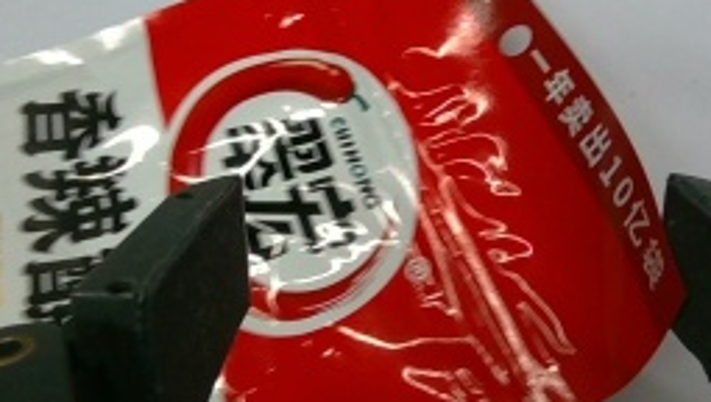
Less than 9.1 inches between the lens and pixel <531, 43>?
yep

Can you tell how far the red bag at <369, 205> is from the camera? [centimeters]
Roughly 14.0 centimeters from the viewpoint.

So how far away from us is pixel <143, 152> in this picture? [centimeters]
About 16.5 centimeters.

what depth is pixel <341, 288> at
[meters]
Looks like 0.132 meters.

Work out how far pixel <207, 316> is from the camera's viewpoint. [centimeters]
8.2 centimeters from the camera.

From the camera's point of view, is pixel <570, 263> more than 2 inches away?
yep

